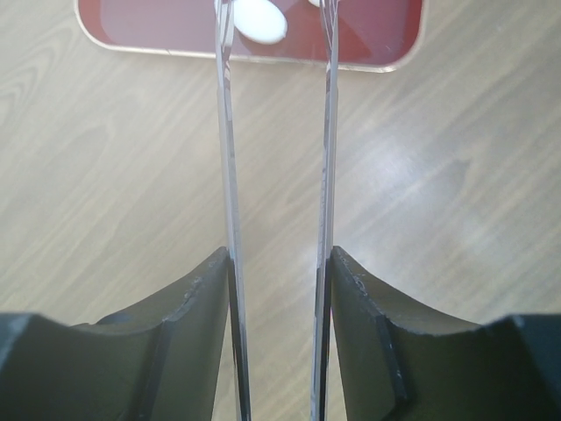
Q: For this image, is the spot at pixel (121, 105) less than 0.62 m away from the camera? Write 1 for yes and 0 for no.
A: 1
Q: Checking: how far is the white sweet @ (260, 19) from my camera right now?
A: About 0.233 m
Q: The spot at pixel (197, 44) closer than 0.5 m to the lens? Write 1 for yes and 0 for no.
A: 1
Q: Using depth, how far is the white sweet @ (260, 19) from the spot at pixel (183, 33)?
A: About 0.061 m
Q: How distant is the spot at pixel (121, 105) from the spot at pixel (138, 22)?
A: About 0.061 m
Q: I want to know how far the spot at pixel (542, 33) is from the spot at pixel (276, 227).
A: About 0.240 m
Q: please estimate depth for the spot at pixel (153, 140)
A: About 0.263 m
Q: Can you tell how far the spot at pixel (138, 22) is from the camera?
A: About 0.253 m
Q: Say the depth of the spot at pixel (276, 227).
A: About 0.266 m
